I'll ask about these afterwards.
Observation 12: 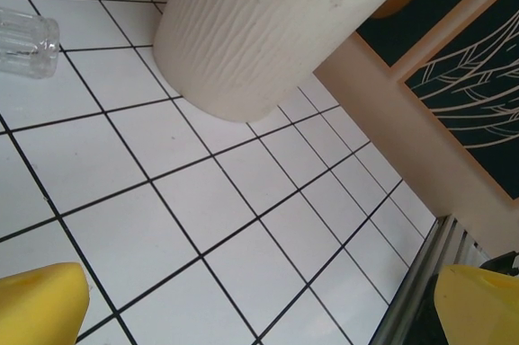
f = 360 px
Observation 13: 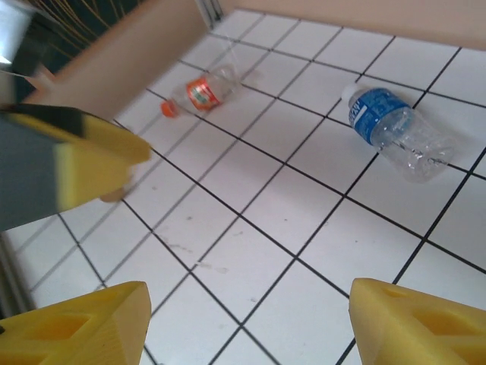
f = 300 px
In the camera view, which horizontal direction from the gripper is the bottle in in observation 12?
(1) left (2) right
(1) left
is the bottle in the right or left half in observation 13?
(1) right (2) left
(1) right
